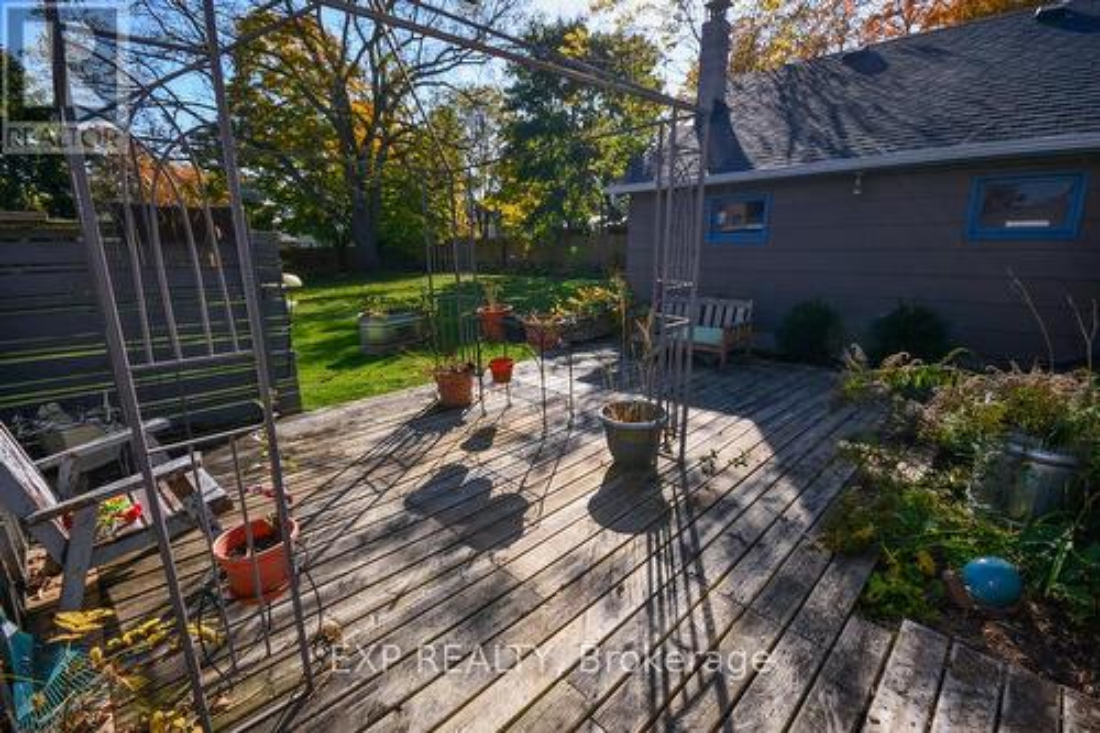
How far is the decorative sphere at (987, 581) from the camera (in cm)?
234.1
